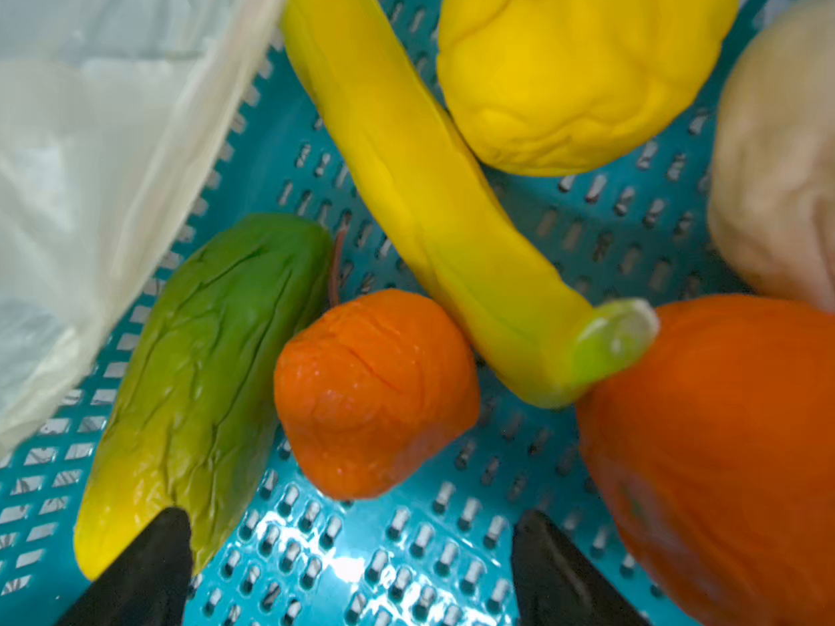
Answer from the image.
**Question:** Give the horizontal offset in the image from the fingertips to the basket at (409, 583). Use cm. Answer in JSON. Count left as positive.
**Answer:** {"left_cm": -2.0}

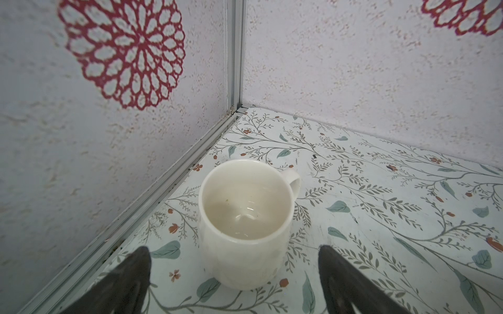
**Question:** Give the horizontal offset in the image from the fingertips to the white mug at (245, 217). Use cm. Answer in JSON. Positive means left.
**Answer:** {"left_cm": -1.1}

